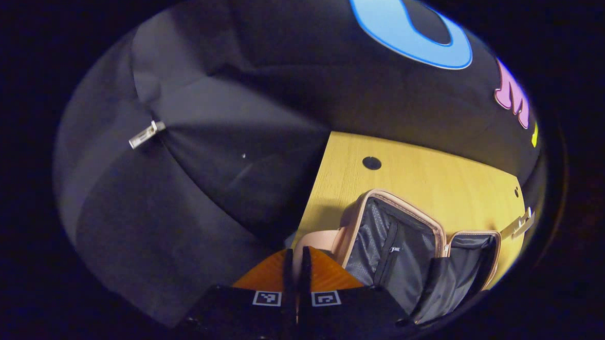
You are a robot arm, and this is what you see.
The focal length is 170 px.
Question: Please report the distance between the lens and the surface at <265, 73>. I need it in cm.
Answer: Roughly 30.5 centimetres.

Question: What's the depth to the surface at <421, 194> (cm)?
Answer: It's about 33.2 centimetres away.

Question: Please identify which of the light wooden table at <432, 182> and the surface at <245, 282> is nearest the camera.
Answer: The nearer one is the surface at <245, 282>.

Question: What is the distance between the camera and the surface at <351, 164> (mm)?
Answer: Looks like 402 millimetres.

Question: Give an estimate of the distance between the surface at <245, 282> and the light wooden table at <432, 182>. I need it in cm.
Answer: It's about 48.3 centimetres.

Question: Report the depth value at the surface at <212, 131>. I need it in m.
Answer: I'd estimate 0.364 metres.

